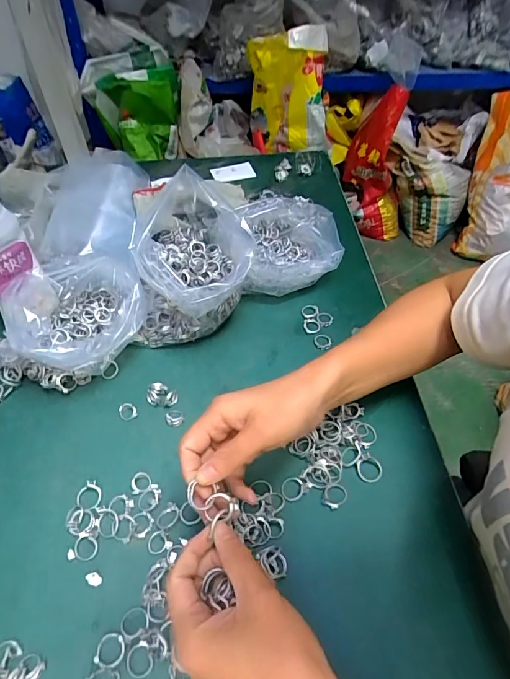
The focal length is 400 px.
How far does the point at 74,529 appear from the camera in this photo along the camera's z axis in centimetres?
34.9

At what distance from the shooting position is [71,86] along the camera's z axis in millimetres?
624

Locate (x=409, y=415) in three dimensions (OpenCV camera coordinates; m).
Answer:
(0.163, 0.080, 0.425)

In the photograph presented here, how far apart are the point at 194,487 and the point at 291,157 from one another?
673 mm

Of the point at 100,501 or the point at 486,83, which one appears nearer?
the point at 100,501

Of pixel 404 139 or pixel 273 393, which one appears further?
pixel 404 139

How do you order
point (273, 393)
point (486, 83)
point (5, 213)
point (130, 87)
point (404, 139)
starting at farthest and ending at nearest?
point (404, 139), point (486, 83), point (130, 87), point (5, 213), point (273, 393)

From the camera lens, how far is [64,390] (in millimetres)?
442

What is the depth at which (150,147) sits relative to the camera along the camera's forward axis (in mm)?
1573

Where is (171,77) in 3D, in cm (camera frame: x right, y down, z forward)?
(-32.2, -101.3, 155.3)

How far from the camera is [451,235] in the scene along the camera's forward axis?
1.803 meters

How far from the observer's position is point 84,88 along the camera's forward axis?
4.503 feet

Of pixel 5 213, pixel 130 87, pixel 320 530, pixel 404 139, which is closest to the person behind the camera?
pixel 320 530

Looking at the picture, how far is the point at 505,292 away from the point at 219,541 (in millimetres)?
275

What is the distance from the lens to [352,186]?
1.678m

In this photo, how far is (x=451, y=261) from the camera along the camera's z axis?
176.2 cm

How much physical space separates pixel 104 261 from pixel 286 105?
1.308 metres

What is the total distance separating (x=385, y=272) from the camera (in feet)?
5.756

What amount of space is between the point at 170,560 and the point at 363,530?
164 mm

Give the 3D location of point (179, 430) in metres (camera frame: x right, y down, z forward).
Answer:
(-0.077, 0.093, 0.410)

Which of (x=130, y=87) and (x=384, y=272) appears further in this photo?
(x=384, y=272)

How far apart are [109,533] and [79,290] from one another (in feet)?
0.881

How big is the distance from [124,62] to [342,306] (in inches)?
59.20
